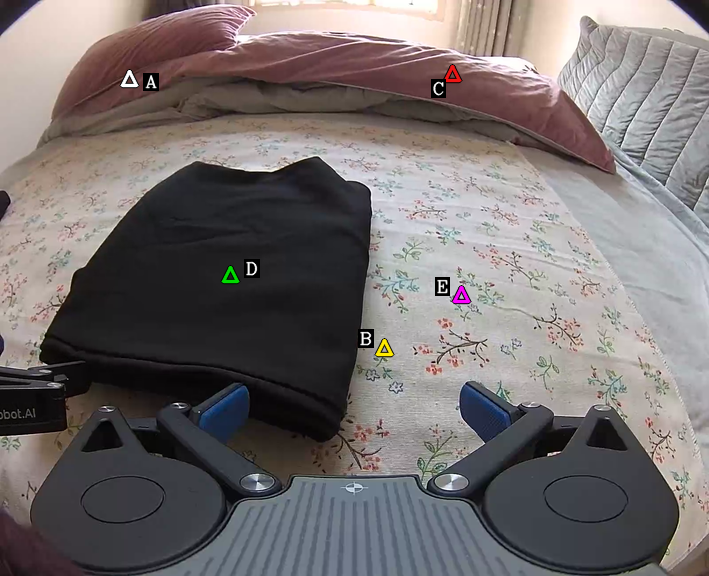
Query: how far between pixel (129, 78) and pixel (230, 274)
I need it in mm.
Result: Approx. 894 millimetres
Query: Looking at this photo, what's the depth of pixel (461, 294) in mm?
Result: Approx. 278 millimetres
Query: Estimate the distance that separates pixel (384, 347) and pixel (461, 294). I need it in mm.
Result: Approx. 93 millimetres
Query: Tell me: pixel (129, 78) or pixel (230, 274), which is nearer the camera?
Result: Pixel (230, 274)
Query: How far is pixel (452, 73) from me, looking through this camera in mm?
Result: Approx. 605 millimetres
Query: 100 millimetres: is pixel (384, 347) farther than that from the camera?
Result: Yep
